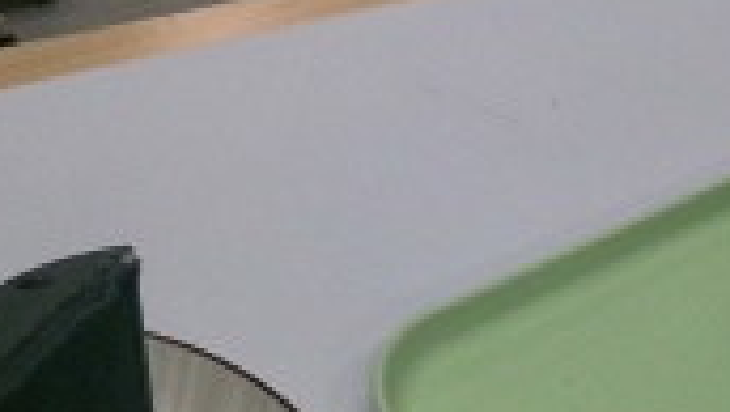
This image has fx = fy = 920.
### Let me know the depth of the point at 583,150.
Roughly 35.3 cm

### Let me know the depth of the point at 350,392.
Roughly 24.2 cm

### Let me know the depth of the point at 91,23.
Roughly 196.3 cm

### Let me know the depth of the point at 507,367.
Roughly 24.6 cm

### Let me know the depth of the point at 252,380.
Roughly 20.3 cm

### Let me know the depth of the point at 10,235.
Roughly 30.7 cm

